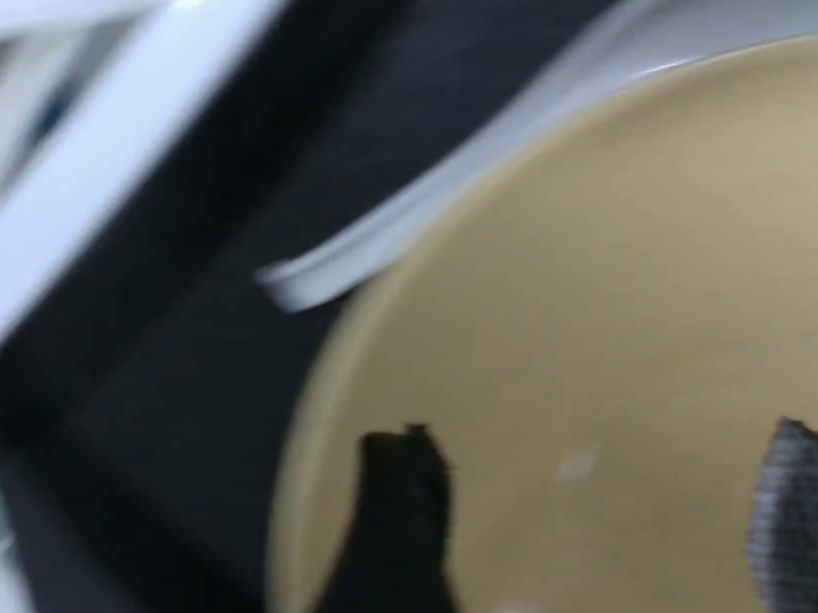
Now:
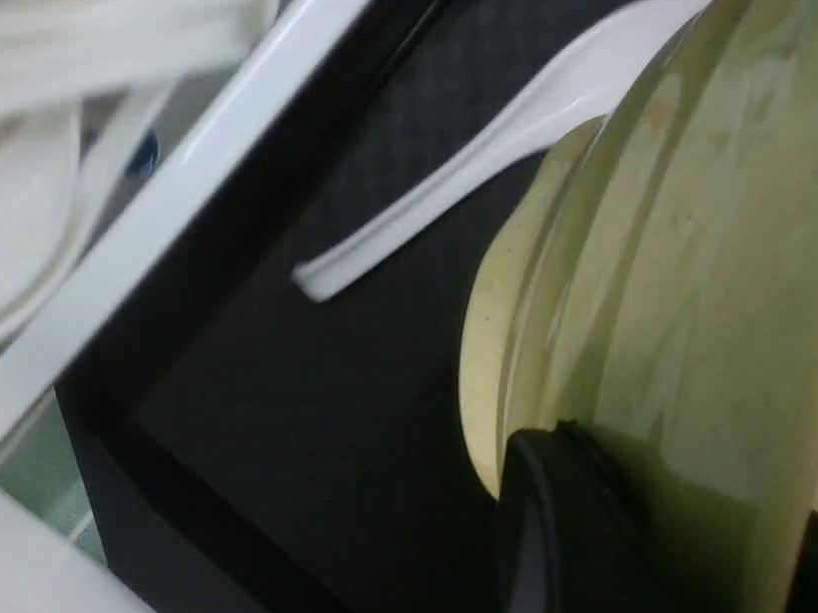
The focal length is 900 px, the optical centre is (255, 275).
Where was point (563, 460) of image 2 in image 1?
on the gripper
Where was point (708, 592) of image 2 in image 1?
on the gripper
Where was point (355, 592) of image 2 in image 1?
out of view
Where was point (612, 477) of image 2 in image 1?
on the gripper
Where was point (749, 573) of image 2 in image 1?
on the gripper
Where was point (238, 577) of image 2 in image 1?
out of view
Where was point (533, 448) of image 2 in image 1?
on the gripper
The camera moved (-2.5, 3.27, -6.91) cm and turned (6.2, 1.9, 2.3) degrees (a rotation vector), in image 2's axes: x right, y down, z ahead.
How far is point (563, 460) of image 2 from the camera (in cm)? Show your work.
Match in image 1: it moves with the camera, so can't triangulate
Estimated depth ≈ 10.7 cm
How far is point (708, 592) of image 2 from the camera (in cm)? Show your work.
Match in image 1: it moves with the camera, so can't triangulate
Estimated depth ≈ 8.8 cm
